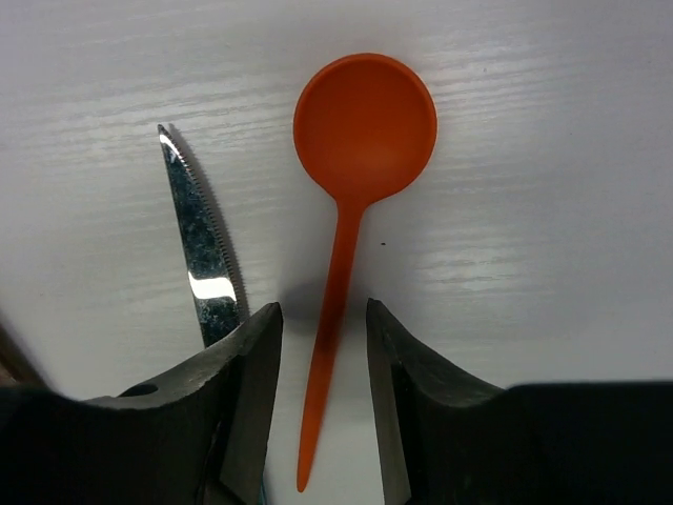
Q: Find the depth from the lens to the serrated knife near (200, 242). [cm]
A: The serrated knife near (200, 242) sits about 14.4 cm away.
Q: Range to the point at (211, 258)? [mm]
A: I'd say 146 mm.
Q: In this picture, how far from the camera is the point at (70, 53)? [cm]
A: Around 13.0 cm.
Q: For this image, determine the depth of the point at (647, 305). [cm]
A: Its depth is about 15.1 cm.
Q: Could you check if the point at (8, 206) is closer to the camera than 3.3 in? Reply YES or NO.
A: NO
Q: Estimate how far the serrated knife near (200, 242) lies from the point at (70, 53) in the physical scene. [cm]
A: Approximately 7.1 cm.
